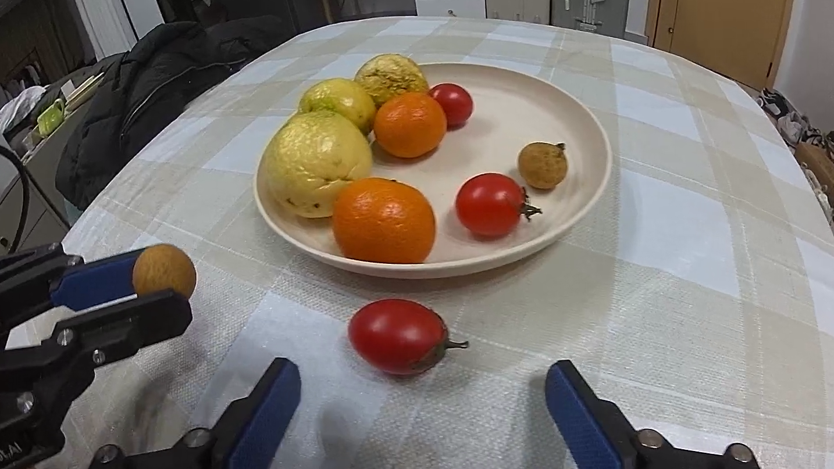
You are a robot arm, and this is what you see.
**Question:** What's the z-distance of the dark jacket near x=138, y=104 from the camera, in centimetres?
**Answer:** about 50.9 cm

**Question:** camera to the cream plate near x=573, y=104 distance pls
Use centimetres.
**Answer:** about 19.1 cm

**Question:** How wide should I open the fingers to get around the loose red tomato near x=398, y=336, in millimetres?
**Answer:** about 31 mm

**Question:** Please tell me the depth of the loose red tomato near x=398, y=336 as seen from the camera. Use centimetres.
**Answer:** about 11.4 cm

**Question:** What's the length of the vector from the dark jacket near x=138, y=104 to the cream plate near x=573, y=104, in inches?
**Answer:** about 31.6 in

